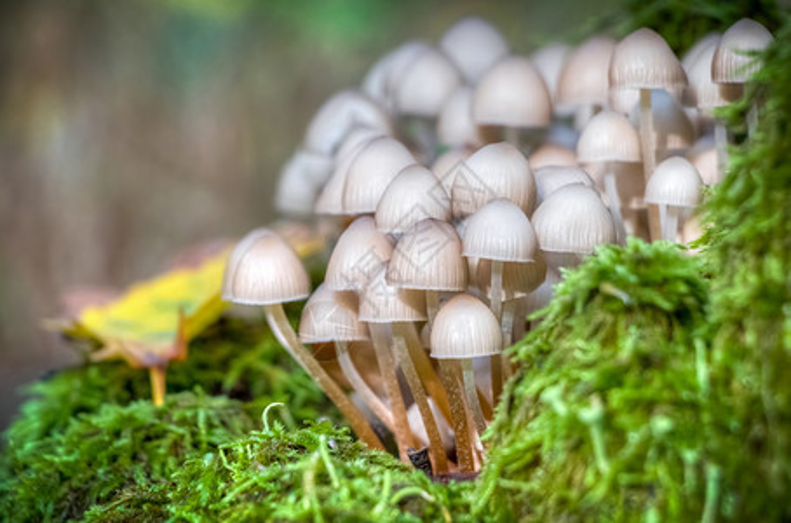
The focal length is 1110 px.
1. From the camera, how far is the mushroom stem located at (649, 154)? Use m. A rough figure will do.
0.25 m
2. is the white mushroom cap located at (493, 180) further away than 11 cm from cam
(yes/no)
yes
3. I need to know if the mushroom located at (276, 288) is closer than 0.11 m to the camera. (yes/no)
no
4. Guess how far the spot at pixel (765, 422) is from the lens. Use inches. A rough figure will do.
7 in
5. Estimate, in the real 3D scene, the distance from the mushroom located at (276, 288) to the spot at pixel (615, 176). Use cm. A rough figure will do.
9 cm
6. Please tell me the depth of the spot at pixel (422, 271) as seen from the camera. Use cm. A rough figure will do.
22 cm
